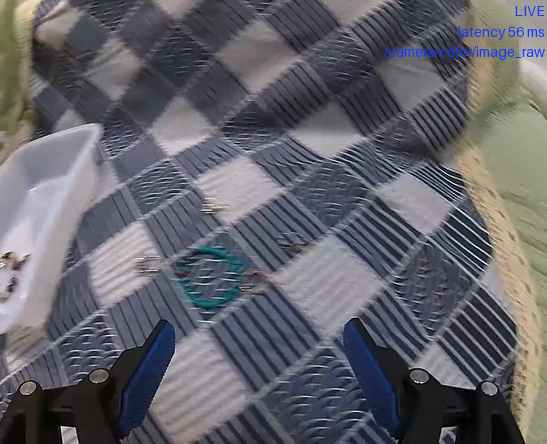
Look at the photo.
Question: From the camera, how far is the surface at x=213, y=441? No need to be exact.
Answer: The range from the camera to the surface at x=213, y=441 is 153 mm.

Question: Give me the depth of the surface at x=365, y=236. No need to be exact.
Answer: From where the picture was taken, the surface at x=365, y=236 is about 267 mm away.

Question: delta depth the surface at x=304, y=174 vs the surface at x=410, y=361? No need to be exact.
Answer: The front-to-back separation from the surface at x=410, y=361 back to the surface at x=304, y=174 is 128 mm.

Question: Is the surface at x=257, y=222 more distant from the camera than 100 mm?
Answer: yes

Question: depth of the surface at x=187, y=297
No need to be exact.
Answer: The surface at x=187, y=297 lies at roughly 226 mm from the camera.

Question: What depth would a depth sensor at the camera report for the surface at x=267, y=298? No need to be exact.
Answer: The z-distance from the camera to the surface at x=267, y=298 is 229 mm.

